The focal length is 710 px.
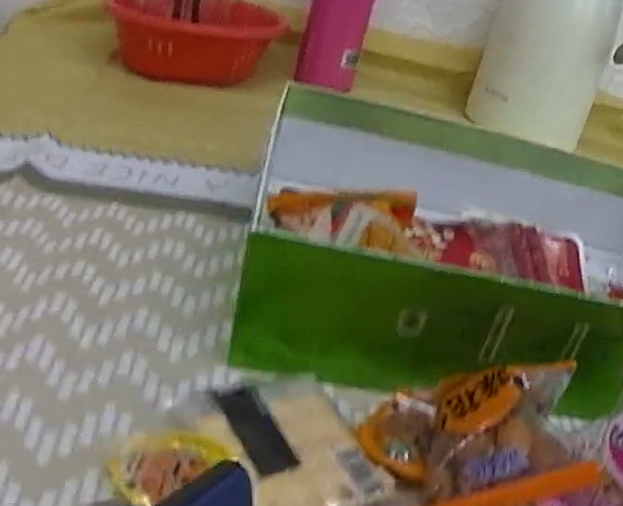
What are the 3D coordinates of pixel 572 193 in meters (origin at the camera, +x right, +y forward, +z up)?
(0.187, 0.485, 0.045)

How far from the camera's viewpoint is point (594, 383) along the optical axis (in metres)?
0.309

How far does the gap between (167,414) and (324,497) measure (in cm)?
7.3

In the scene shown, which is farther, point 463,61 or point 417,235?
point 463,61

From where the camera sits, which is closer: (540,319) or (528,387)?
(528,387)

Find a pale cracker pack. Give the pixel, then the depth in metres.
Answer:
(308, 458), 0.253 metres

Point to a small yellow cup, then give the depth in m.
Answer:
(156, 467), 0.230 m

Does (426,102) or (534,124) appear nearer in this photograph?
(534,124)

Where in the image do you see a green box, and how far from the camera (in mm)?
[498,334], 295 mm

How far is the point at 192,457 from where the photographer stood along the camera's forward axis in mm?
237

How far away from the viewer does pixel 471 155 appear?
475 mm

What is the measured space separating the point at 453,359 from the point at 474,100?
506mm

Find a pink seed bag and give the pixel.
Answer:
[621,496]

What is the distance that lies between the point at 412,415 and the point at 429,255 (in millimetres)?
110

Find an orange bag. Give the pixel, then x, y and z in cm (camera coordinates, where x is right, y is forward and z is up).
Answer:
(488, 448), at (6.2, 24.1, -7.0)

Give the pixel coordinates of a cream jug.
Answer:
[564,31]

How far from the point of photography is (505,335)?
0.296 meters

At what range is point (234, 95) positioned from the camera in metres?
0.640

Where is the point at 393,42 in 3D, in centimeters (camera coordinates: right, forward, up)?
(8.7, 77.8, 24.1)

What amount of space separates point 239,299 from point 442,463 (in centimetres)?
10.6

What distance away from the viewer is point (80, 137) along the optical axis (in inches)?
19.26

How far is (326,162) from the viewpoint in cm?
48.1

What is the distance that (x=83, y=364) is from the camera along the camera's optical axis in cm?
29.0
